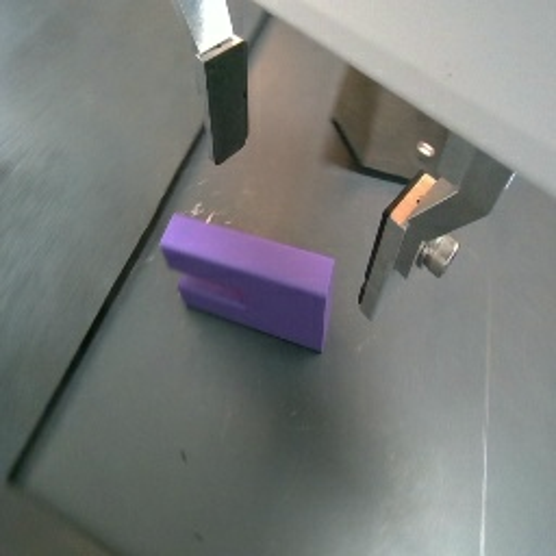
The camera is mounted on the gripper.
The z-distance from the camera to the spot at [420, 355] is 21 cm.
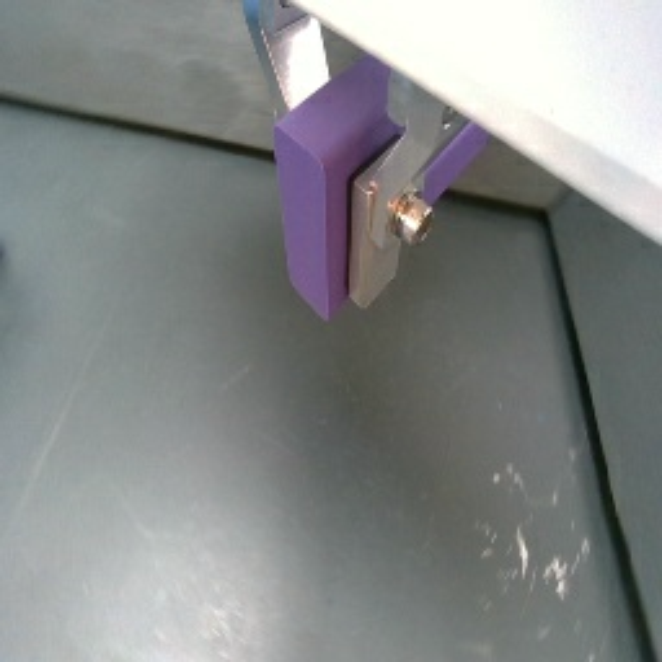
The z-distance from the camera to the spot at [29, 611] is 15 cm.
